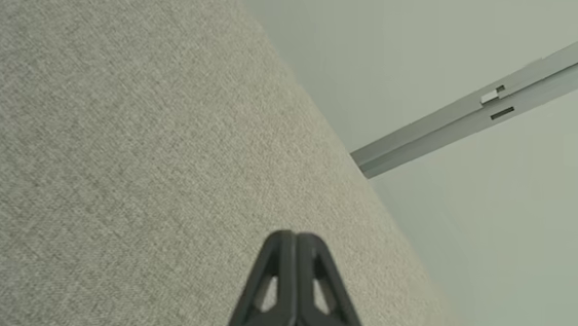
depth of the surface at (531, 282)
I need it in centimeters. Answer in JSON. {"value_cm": 94.7}
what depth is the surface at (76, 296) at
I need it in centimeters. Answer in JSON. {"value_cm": 16.2}
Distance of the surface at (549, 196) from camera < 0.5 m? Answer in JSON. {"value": false}
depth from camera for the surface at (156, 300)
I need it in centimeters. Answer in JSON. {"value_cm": 18.8}
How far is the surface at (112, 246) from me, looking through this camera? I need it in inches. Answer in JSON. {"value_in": 7.2}
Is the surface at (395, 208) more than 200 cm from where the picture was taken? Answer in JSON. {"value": false}
